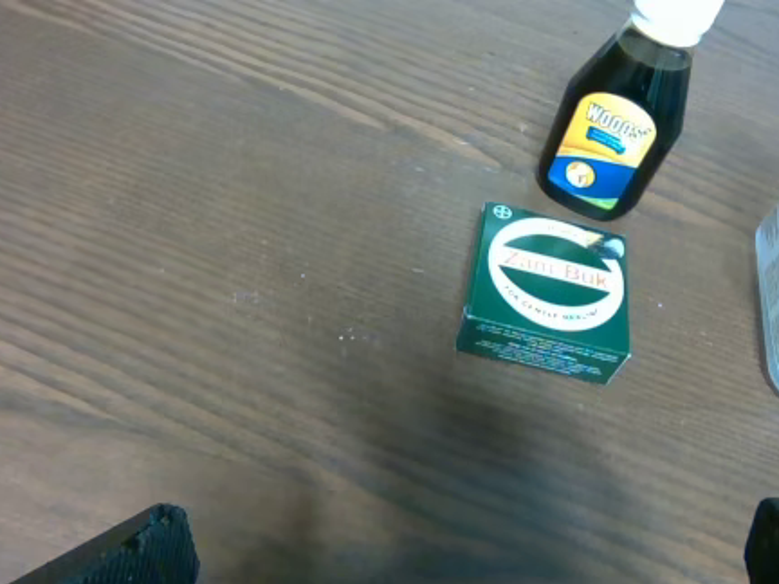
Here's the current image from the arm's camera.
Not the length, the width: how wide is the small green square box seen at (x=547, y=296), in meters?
Maybe 0.064 m.
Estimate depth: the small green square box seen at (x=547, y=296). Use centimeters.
The small green square box seen at (x=547, y=296) sits about 22.6 cm away.
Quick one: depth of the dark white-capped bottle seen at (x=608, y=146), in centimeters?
Looks like 25.9 cm.
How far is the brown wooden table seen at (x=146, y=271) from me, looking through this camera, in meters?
About 0.229 m.
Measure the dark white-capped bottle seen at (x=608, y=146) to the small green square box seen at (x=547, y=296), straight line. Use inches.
~3.2 in
